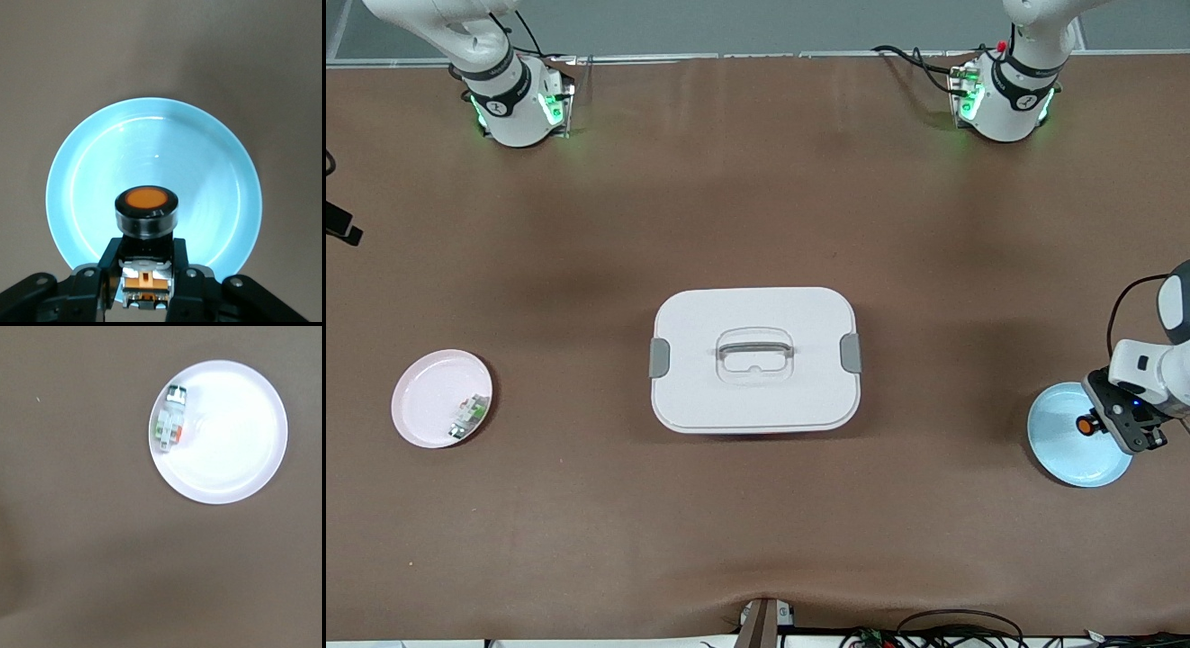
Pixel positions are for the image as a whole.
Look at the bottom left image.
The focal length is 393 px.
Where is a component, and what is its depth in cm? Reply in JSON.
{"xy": [169, 420], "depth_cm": 50.0}
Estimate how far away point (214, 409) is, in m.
0.53
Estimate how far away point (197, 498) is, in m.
0.55
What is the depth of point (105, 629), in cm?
60.4
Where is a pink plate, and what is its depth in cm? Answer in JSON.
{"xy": [240, 430], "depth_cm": 53.1}
